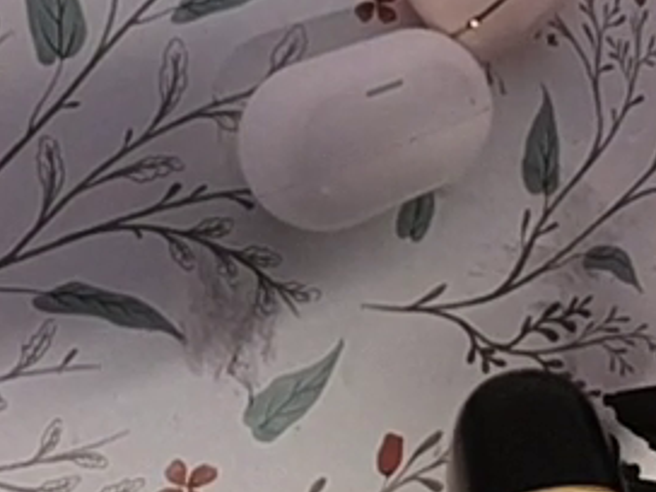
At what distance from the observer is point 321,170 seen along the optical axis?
7.06 inches

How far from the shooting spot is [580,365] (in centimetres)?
23.8

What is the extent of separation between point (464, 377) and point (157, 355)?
0.276 ft

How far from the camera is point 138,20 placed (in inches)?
7.26

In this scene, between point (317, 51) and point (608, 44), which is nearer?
point (317, 51)

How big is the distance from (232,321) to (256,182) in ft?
0.115

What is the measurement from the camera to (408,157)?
0.614 feet

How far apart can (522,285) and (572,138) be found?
48mm

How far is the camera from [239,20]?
0.195 m

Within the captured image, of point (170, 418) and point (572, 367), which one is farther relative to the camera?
point (572, 367)

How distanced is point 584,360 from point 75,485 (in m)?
0.149

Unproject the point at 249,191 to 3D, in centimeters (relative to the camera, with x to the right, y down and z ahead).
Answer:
(-1.9, -1.3, 19.6)

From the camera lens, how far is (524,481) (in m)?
0.091

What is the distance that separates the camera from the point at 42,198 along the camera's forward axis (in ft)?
0.577

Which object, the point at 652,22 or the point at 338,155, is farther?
the point at 652,22

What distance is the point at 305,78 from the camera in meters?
0.180

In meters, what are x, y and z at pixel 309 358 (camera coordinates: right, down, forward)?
(-0.004, 0.028, 0.202)

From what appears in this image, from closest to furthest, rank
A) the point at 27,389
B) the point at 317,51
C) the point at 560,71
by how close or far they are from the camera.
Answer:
1. the point at 27,389
2. the point at 317,51
3. the point at 560,71

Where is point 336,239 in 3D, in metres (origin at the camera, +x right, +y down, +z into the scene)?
(0.002, -0.002, 0.205)

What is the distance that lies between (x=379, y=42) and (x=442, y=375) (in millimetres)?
89

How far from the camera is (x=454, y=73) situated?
0.192 metres

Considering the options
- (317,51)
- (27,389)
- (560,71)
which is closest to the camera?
(27,389)

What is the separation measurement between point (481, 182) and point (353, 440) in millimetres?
78
